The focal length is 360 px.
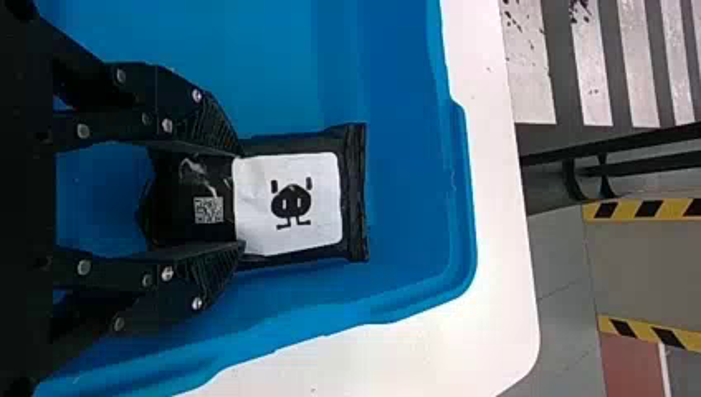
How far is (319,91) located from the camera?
10.21 inches

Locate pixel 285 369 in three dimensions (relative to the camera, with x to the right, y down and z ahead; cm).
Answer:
(-4.5, 11.1, 22.9)

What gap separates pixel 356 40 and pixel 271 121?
0.09m

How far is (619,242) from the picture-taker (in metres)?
1.88

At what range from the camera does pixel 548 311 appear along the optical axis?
5.721ft

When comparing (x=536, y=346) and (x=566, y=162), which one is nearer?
(x=536, y=346)

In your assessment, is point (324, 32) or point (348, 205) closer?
point (348, 205)

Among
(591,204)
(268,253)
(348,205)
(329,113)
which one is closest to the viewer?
(268,253)

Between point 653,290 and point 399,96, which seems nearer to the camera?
point 399,96

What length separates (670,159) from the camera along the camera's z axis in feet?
6.22

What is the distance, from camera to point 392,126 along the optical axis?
254 mm

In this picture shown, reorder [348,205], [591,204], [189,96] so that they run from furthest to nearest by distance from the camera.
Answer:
[591,204], [348,205], [189,96]

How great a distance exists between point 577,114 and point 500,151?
210.8 cm

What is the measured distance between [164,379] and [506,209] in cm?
33.8

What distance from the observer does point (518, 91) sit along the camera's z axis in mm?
1762

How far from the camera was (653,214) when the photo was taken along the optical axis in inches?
68.66

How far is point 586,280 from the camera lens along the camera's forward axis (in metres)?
1.97

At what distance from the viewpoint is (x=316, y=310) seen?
0.526 ft

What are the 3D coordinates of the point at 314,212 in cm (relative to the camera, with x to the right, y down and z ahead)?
(-2.4, 0.9, 21.4)

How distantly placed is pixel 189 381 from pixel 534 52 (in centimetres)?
218.2

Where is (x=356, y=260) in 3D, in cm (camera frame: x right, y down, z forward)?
(0.1, 4.2, 23.9)

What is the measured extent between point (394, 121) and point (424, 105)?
0.084ft

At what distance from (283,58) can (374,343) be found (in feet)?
0.71
